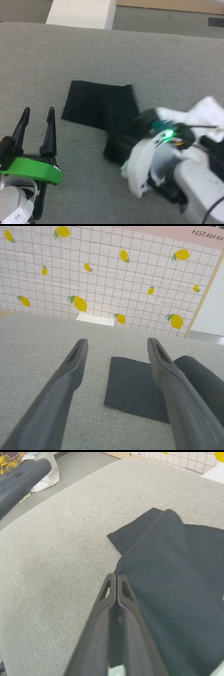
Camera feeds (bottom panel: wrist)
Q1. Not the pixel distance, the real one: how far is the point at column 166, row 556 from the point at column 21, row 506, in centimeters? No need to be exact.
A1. Roughly 139 cm.

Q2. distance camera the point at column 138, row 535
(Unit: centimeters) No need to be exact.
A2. 25 cm, roughly.

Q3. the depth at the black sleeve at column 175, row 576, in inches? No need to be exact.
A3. About 6 in from the camera.

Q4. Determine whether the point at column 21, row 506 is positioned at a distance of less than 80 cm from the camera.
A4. no

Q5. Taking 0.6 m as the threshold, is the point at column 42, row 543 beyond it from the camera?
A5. no

